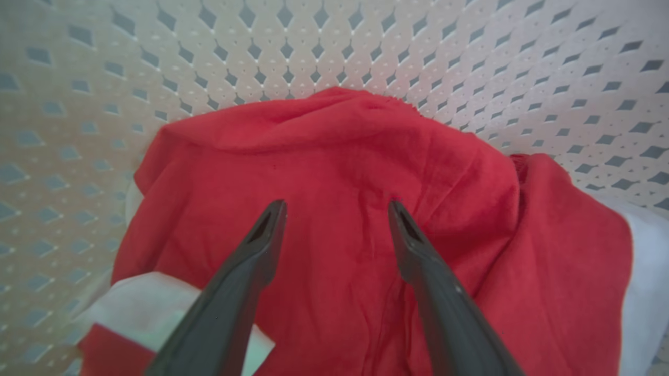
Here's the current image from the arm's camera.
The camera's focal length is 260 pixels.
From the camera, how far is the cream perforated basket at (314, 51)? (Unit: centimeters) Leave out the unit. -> 11.3
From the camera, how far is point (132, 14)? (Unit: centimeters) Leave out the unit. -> 7.9
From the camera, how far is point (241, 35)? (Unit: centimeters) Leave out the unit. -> 9.9
